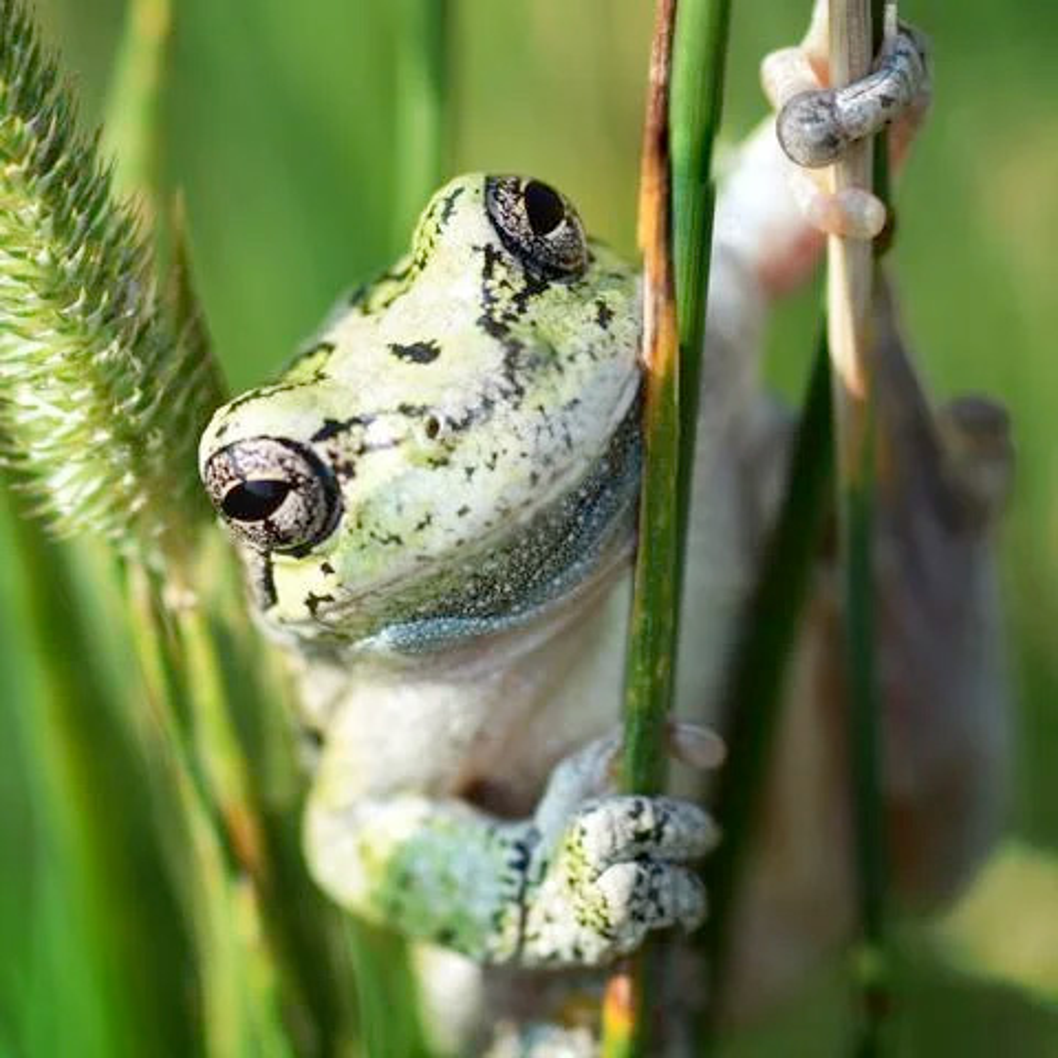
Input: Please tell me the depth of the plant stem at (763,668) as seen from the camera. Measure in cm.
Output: Approx. 12.9 centimeters.
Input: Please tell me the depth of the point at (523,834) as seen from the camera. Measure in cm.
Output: Approx. 13.2 centimeters.
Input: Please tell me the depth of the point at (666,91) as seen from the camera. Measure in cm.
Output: Approx. 11.1 centimeters.
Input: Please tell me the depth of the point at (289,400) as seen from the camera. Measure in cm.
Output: Approx. 12.2 centimeters.
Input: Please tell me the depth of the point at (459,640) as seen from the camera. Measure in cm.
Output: Approx. 12.8 centimeters.
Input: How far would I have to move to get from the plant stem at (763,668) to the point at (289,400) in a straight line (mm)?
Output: Approx. 24 millimeters.
